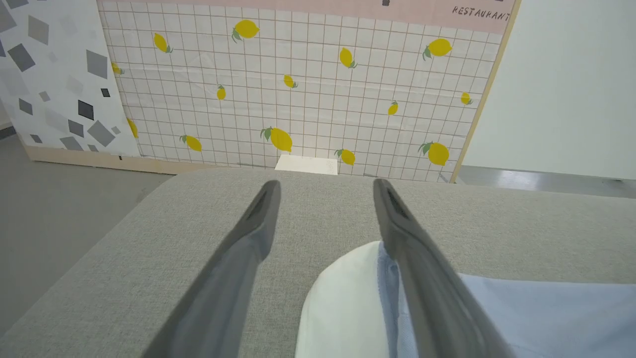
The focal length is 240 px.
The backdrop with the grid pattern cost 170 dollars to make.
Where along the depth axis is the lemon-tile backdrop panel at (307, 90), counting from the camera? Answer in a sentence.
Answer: The camera sees the lemon-tile backdrop panel at (307, 90) at a depth of 82.4 centimeters.
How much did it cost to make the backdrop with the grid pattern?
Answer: 170 dollars
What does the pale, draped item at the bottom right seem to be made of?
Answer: fabric
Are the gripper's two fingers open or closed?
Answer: open
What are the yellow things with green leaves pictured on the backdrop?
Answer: lemons
